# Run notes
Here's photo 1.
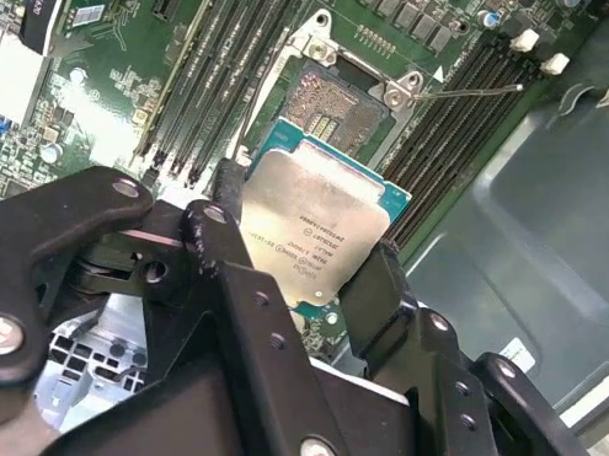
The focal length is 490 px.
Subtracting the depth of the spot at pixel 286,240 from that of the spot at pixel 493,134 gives thirteen centimetres.
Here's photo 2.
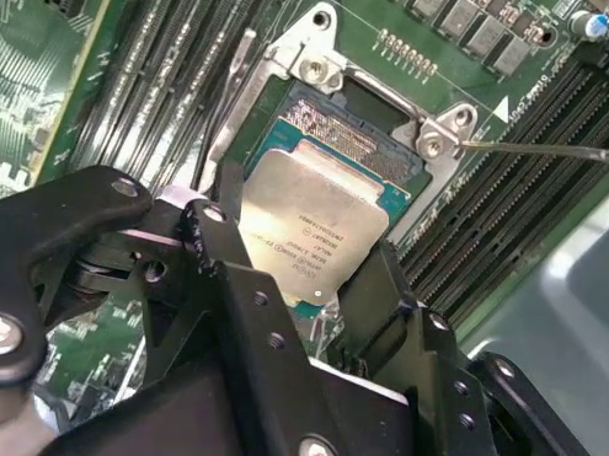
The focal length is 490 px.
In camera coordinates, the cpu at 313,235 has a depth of fourteen centimetres.
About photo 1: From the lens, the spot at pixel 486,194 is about twenty-eight centimetres away.
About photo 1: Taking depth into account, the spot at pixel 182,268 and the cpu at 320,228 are five centimetres apart.
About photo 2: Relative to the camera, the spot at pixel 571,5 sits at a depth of fifteen centimetres.
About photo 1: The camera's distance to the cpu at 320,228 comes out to fourteen centimetres.
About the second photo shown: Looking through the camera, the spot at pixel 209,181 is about seventeen centimetres away.
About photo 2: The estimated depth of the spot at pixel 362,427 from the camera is eight centimetres.
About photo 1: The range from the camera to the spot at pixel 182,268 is ten centimetres.
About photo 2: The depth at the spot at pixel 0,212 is eight centimetres.
